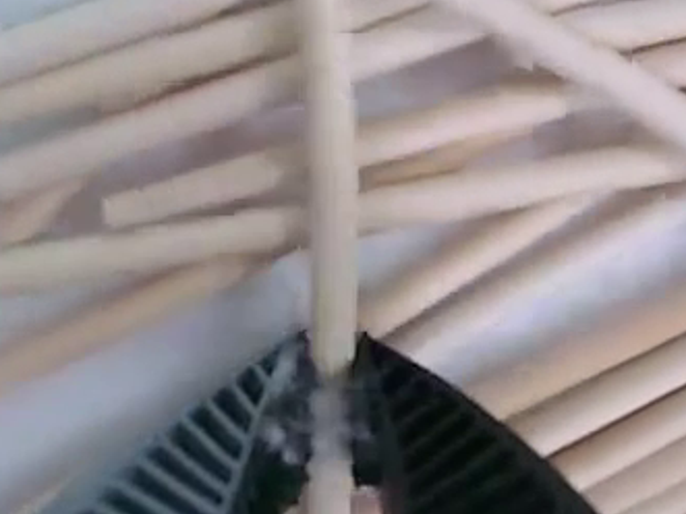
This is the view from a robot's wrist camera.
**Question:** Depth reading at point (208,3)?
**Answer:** It's roughly 11.7cm from the lens.

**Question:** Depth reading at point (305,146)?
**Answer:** It's roughly 12.3cm from the lens.

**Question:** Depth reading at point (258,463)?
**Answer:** It's roughly 11.0cm from the lens.

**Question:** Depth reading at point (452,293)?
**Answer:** It's roughly 13.8cm from the lens.

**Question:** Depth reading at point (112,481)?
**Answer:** It's roughly 10.4cm from the lens.

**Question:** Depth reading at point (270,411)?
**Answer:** It's roughly 11.6cm from the lens.

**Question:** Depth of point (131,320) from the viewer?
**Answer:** The camera is 12.9cm from point (131,320).

